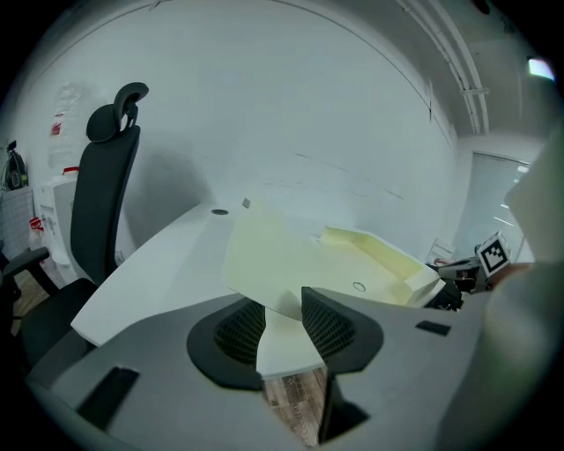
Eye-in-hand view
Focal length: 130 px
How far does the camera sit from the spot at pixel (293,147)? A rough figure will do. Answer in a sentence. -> The spot at pixel (293,147) lies at roughly 58 cm from the camera.
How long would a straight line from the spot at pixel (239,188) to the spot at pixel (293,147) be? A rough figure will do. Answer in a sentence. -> The segment joining the spot at pixel (239,188) and the spot at pixel (293,147) has a length of 32 cm.
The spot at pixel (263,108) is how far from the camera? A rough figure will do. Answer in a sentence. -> Along the camera's viewing axis, the spot at pixel (263,108) is 48 cm out.
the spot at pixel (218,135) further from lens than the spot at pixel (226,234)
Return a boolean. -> True
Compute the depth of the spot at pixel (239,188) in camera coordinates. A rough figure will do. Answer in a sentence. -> Seen from the camera, the spot at pixel (239,188) lies at a depth of 58 cm.
